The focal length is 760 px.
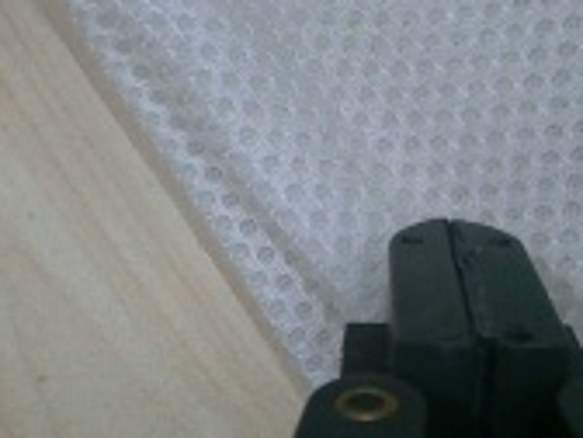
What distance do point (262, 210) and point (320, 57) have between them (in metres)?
0.02

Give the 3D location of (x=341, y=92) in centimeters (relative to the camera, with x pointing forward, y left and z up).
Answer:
(10.7, -0.7, 1.8)

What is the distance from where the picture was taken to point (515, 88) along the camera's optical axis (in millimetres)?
104

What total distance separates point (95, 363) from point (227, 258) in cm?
2.7

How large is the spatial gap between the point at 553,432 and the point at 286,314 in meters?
0.05

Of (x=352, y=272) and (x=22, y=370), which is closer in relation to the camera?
(x=352, y=272)

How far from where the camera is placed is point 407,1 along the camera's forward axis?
110 millimetres

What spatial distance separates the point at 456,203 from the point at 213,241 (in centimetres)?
3.9

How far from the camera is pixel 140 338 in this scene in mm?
119

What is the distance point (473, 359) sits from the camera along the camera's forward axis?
6.7cm

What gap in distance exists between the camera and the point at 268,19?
110 millimetres

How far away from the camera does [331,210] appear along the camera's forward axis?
0.337 ft

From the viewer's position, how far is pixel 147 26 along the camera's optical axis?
111 mm

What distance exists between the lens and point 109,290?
4.80 inches

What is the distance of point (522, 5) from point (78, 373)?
0.09 m

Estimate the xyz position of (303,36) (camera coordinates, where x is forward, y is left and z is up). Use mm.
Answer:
(110, -2, 26)

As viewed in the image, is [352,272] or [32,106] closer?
[352,272]

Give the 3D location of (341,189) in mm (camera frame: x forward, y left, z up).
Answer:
(104, -7, 4)

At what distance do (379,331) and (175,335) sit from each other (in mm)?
47

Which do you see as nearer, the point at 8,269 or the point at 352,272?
the point at 352,272

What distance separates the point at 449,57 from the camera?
0.350 feet
